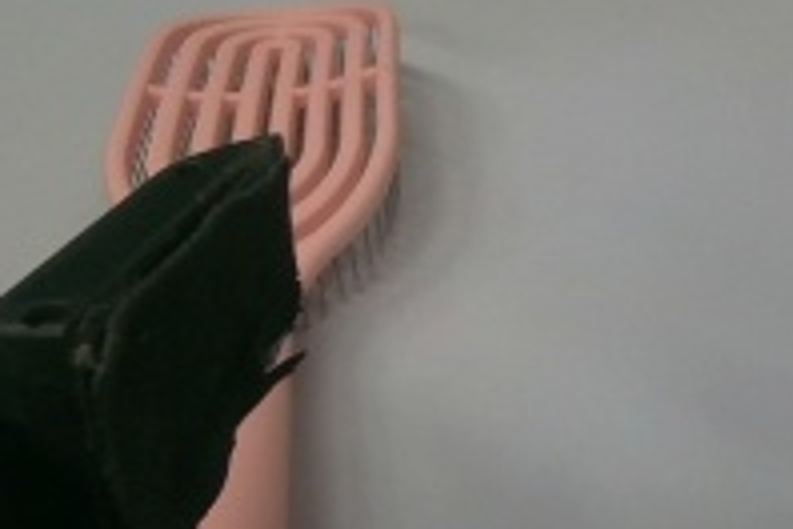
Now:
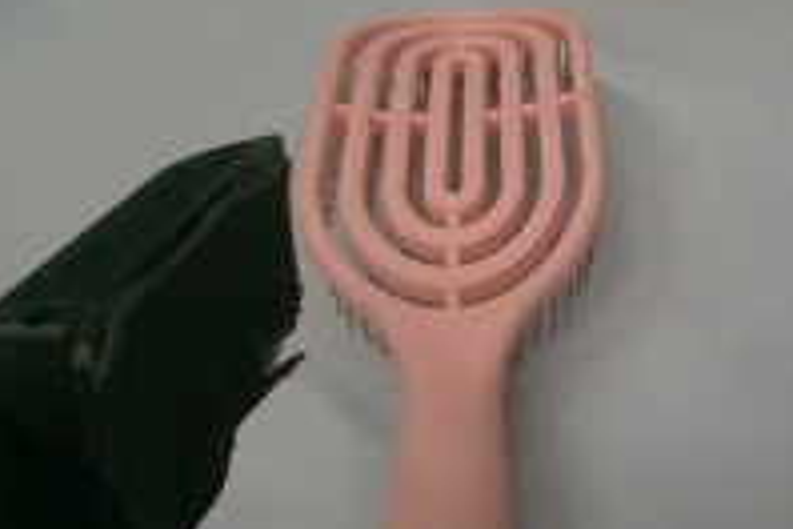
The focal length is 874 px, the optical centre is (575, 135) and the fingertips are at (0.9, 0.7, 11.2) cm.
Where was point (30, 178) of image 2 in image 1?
out of view
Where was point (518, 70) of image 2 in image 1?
[330, 53]
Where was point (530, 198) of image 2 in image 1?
[328, 159]
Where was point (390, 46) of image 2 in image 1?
[211, 36]
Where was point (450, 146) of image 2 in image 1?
[258, 119]
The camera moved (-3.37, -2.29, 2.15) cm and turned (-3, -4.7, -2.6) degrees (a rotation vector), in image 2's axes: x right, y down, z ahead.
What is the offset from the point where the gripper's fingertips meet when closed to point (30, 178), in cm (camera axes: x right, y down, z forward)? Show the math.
In image 1: out of view, so can't triangulate
Depth by eye ≈ 26.0 cm
Right of the camera ≈ -16.4 cm
Down from the camera ≈ 1.3 cm
From the fingertips = (right, down, depth) − fingertips = (-16.4, 1.3, 26.0) − (0.9, 0.7, 11.2) = (-17.3, 0.6, 14.8) cm
Between the fingers? no
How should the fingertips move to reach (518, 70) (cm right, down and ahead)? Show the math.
In image 1: (330, 53)
Lens distortion: small
Corrected for the turn = (330, 53) rotated by (3, 4.7, 2.6) degrees = (409, -1)
Shift in x = 409 − 518 = -109 px
Pixels from centre = 409 − 575 = -166 px
Depth = (focal length × move right − pixels from centre × move ahead) / shift = (874 × (-3.37) − (-166) × 2.15) / (-109) = (-2945.38 − (-356.9)) / (-109) = -2588.48 / (-109) = 23.7 cm
Right of the camera = (x − centre x) × depth / focal length = (518 − 575) × 23.7 / 874 = -1.5 cm
Down from the camera = (y − centre y) × depth / focal length = (70 − 135) × 23.7 / 874 = -1.8 cm
From the fingertips = (right, down, depth) − fingertips = (-1.5, -1.8, 23.7) − (0.9, 0.7, 11.2) = (-2.4, -2.5, 12.5) cm
Between the fingers? no
